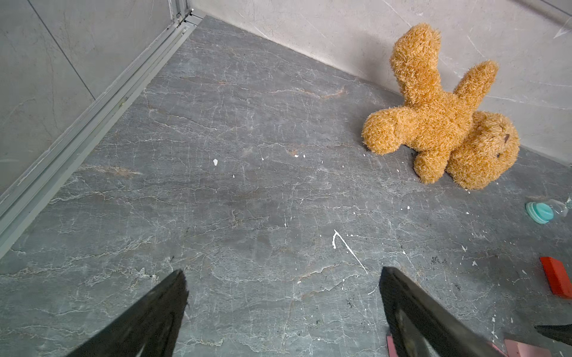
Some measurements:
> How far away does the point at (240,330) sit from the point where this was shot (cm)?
21.3
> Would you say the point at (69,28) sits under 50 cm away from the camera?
Yep
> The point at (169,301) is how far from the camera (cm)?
8.2
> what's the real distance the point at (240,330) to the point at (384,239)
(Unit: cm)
22.6
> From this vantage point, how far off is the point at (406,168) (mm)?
384
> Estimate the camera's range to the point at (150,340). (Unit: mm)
77
